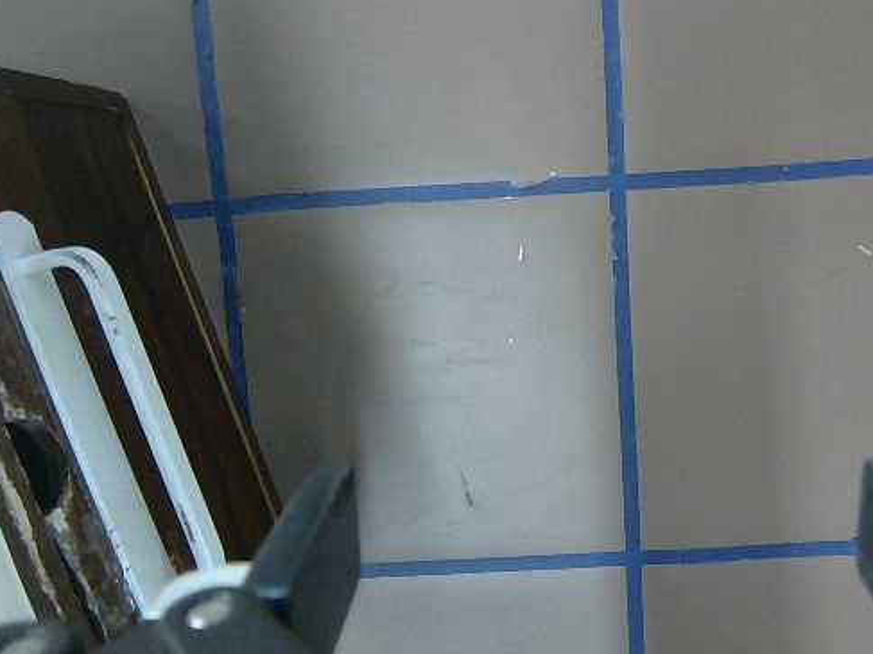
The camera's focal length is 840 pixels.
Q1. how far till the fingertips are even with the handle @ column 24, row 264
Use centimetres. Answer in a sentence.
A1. For the fingertips to be even with the handle @ column 24, row 264, the arm must advance 18.1 cm.

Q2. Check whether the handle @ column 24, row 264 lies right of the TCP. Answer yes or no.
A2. No

